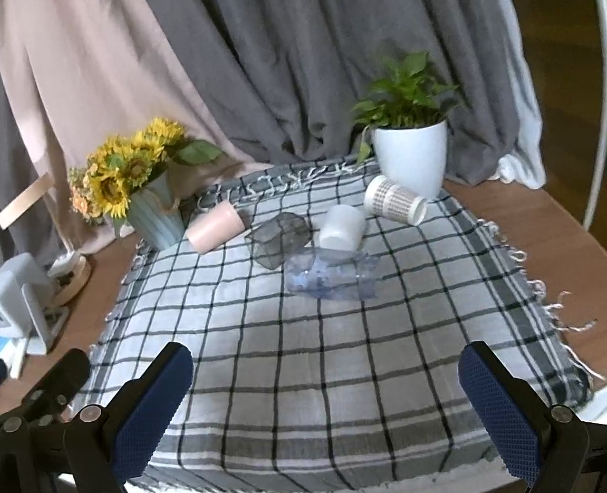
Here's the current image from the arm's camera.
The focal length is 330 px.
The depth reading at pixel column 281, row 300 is 47.4cm.
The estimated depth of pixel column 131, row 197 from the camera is 58.5cm.
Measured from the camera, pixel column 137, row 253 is 71.5cm away.
